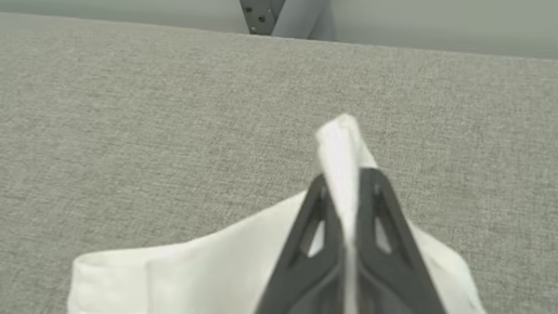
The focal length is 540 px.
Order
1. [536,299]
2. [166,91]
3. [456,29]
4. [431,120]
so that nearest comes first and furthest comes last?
[536,299], [431,120], [166,91], [456,29]

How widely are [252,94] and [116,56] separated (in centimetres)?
8.7

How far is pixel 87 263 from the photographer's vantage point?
0.683 feet

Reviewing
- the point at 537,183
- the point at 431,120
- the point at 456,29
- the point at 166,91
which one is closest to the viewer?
the point at 537,183

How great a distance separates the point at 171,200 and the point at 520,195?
14.4cm

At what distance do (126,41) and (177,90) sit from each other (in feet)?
0.184

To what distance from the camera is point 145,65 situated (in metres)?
0.293

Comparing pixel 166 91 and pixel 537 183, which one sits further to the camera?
pixel 166 91

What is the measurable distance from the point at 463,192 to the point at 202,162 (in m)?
0.113

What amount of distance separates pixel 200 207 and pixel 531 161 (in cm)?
14.0

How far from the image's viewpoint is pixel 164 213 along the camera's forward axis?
0.226 metres

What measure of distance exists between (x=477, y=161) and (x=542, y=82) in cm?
6.4

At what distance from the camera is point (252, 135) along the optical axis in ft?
0.818

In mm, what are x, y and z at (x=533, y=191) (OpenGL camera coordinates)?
(103, -14, -210)

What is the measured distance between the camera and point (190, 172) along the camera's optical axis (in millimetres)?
239

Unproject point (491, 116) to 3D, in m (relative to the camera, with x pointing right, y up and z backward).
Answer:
(0.098, 0.018, -0.239)

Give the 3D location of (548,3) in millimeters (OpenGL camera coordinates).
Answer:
(270, 153, -508)

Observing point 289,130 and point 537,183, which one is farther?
point 289,130

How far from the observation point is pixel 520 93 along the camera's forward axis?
24.6cm

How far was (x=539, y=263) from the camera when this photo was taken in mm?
190

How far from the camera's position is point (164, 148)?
0.250m

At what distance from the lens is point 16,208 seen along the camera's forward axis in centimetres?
23.8
